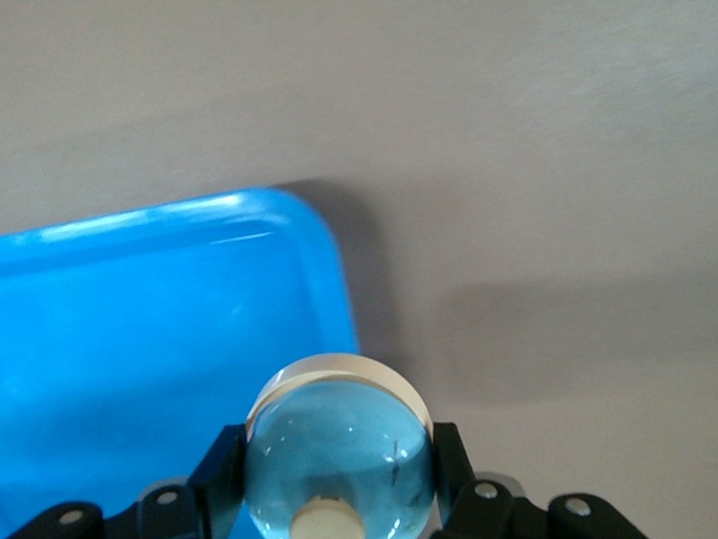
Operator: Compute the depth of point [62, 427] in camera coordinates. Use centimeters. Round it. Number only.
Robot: 30
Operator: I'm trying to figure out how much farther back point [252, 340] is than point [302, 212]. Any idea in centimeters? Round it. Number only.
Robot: 5
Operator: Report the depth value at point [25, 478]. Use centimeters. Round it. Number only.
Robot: 32
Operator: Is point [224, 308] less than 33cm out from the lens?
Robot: Yes
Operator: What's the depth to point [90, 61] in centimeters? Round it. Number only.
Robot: 24
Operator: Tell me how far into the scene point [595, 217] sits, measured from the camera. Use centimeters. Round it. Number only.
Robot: 22
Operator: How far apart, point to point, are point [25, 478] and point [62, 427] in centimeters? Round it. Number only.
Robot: 6
